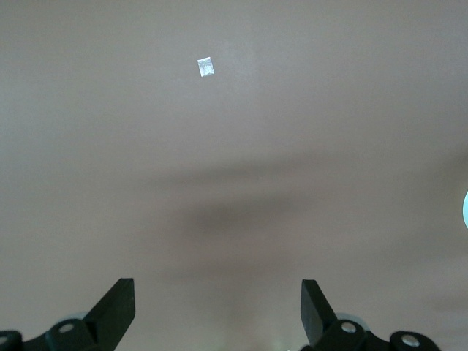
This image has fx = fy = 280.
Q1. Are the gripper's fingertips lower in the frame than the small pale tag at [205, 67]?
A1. yes

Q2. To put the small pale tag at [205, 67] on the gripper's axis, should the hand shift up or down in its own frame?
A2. up

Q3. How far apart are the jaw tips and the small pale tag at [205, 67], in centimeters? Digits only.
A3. 42.2

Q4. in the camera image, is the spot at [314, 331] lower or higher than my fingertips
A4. lower

